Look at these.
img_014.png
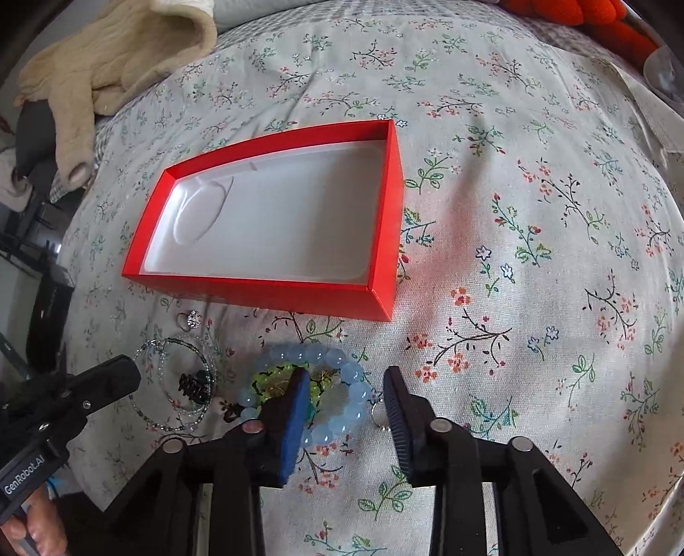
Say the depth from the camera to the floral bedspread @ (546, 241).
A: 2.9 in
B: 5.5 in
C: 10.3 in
B
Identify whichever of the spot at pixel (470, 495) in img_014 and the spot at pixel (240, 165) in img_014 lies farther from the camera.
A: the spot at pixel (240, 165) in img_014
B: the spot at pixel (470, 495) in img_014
A
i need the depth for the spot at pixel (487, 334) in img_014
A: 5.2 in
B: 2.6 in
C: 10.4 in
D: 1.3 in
A
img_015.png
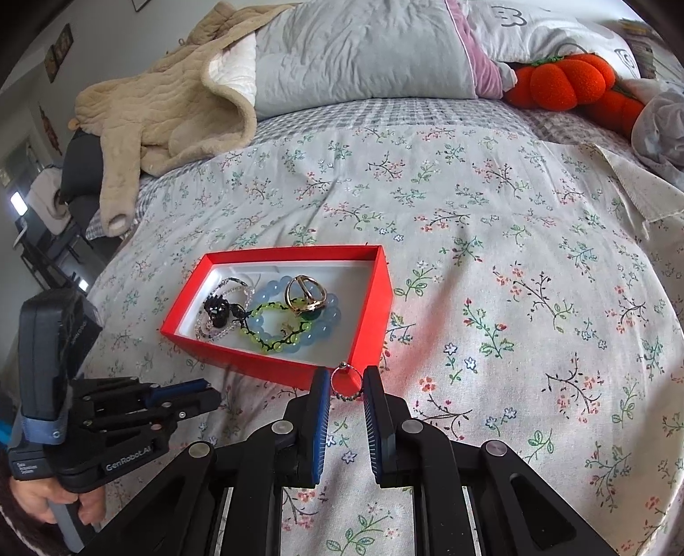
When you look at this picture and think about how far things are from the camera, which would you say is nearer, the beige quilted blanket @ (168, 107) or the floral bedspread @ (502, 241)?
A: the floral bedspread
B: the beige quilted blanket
A
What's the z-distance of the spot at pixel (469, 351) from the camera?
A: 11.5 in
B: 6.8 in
B
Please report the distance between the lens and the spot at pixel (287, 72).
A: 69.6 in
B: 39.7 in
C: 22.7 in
C
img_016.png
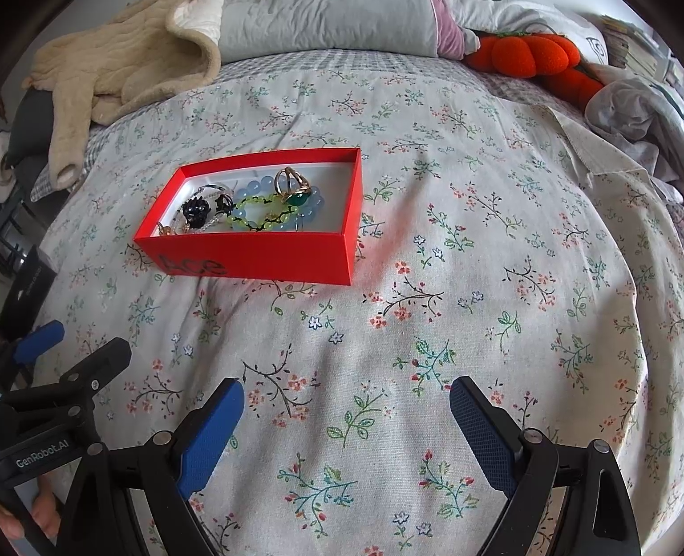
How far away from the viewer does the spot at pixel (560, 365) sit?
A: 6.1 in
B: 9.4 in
A
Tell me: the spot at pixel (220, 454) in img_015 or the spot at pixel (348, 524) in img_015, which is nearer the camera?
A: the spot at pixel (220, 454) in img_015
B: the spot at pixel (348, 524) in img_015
A
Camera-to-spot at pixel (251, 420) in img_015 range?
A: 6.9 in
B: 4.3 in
A
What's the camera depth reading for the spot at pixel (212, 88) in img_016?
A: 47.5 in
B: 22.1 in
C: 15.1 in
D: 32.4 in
C
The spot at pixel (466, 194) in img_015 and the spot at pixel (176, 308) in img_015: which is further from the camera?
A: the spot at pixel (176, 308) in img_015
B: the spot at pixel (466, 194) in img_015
B
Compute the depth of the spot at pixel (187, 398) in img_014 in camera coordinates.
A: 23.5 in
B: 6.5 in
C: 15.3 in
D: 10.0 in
B
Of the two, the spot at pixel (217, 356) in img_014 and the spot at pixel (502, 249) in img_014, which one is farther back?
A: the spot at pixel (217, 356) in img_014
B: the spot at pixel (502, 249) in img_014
A
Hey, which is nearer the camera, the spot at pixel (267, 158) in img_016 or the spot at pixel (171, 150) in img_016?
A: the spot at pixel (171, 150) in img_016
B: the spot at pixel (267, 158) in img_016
B
